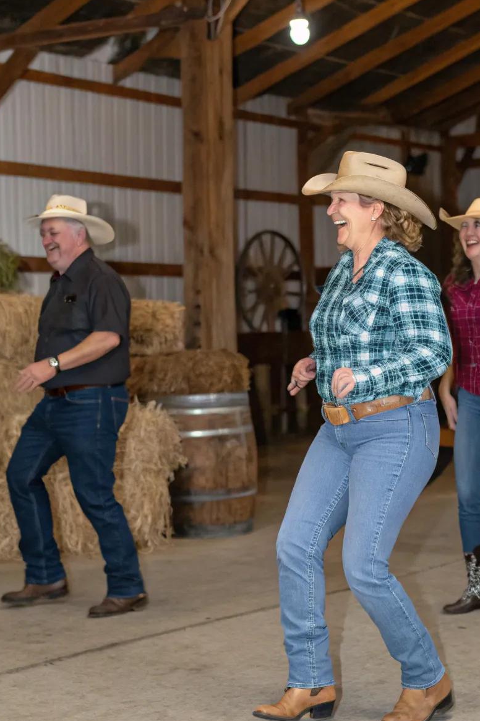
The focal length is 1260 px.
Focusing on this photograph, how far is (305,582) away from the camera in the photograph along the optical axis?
3.25 meters

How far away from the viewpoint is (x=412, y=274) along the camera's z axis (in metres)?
3.22

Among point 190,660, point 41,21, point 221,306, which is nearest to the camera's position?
point 190,660

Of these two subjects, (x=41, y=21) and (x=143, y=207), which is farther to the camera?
(x=143, y=207)

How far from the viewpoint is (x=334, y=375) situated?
10.1 feet

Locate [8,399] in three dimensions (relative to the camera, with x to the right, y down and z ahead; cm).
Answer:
(-129, 22, 703)

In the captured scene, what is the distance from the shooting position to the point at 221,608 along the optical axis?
197 inches

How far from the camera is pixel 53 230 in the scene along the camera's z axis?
15.8 feet

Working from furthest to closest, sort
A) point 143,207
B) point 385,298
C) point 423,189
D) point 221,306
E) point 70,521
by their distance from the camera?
point 423,189 > point 143,207 > point 221,306 > point 70,521 > point 385,298

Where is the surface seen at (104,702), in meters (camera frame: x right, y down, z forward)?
(-0.39, 0.99, 3.68)

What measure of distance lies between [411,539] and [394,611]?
137 inches

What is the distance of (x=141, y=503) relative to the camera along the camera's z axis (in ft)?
20.9

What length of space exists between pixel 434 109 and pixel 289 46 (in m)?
3.97

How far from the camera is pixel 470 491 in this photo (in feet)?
15.2

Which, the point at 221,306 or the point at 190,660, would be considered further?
the point at 221,306

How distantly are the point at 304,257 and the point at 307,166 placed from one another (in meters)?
1.13

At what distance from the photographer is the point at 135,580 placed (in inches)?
192

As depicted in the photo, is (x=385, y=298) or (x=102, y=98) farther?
(x=102, y=98)

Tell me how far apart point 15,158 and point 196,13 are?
3816 mm

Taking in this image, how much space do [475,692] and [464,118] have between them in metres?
14.3

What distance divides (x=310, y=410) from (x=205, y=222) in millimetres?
6348

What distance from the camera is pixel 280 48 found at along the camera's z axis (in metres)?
13.2

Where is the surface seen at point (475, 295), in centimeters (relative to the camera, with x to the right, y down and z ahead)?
(87, -24, 466)
